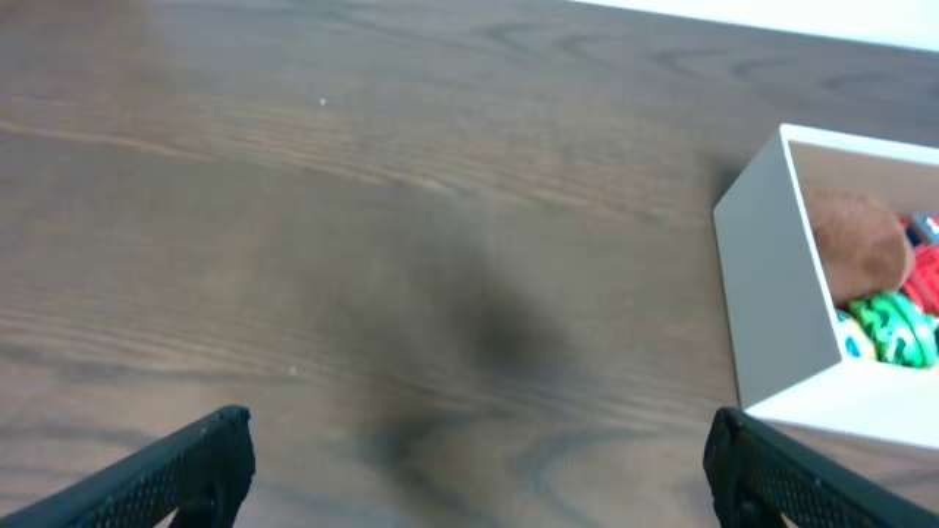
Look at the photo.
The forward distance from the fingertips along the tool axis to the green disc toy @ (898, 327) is 173 millimetres.
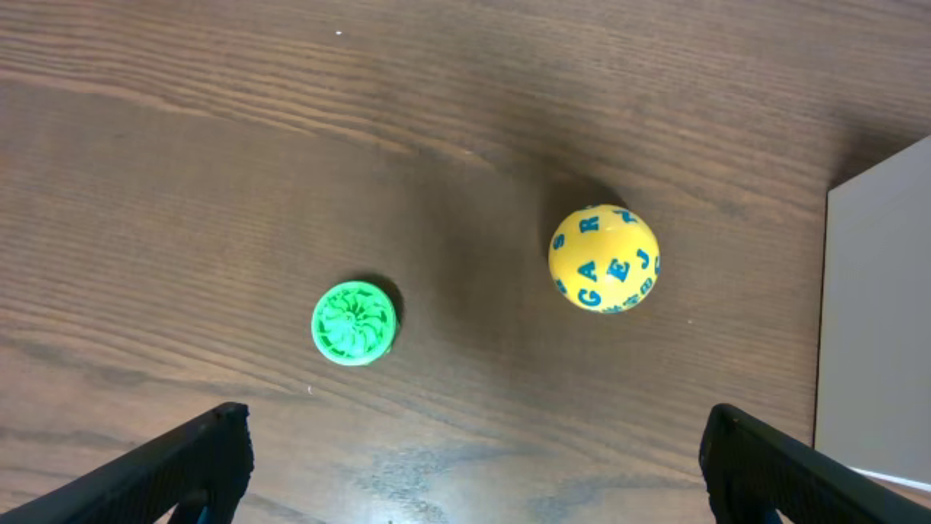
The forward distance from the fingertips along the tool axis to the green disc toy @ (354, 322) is 173 millimetres.
